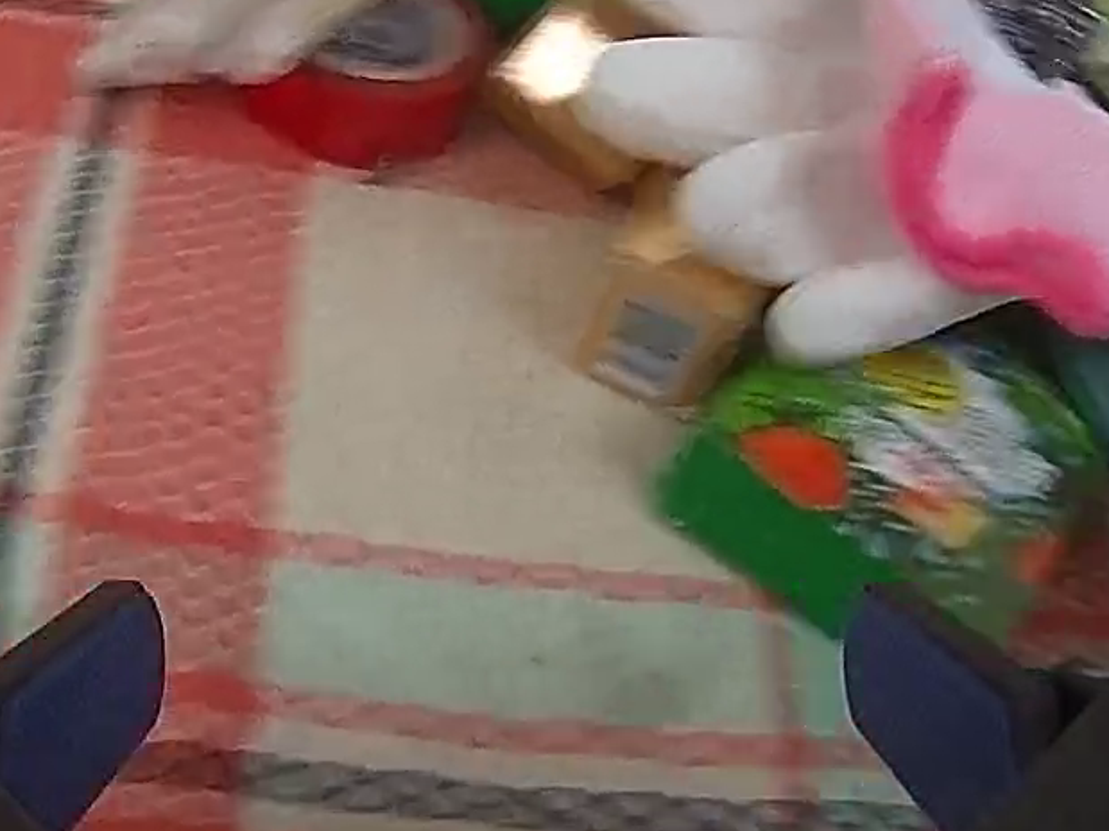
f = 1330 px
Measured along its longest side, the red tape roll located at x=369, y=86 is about 5 centimeters.
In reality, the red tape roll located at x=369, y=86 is 3 centimeters wide.
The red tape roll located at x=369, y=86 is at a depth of 25 centimeters.
